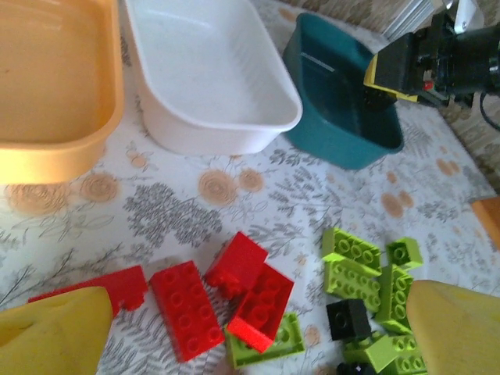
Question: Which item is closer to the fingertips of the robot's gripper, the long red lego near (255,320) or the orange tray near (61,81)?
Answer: The long red lego

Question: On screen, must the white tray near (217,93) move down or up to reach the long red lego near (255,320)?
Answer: Down

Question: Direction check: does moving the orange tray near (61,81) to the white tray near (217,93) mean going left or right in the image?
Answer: Right

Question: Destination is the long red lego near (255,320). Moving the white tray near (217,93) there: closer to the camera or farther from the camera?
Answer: Closer

